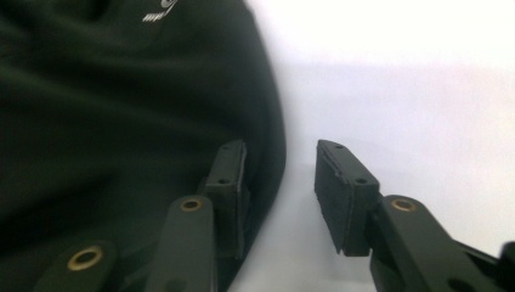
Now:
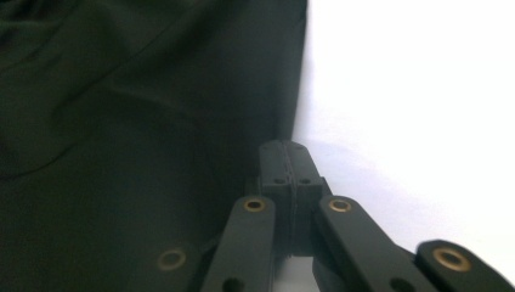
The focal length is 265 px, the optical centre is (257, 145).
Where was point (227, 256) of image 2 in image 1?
on the gripper
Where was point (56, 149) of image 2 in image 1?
out of view
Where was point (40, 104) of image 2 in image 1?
out of view
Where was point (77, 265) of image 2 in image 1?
out of view
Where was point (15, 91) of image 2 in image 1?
out of view
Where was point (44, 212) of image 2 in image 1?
out of view
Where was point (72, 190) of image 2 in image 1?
out of view
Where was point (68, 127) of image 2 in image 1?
out of view
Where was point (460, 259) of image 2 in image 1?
on the gripper
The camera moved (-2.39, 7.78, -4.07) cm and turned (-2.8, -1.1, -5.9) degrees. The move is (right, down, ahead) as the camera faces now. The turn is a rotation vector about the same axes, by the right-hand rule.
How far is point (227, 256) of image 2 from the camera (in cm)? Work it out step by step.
Same point in image 1: it moves with the camera, so can't triangulate
Estimated depth ≈ 5.3 cm
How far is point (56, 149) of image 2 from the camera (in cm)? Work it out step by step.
Same point in image 1: out of view, so can't triangulate
Estimated depth ≈ 16.1 cm
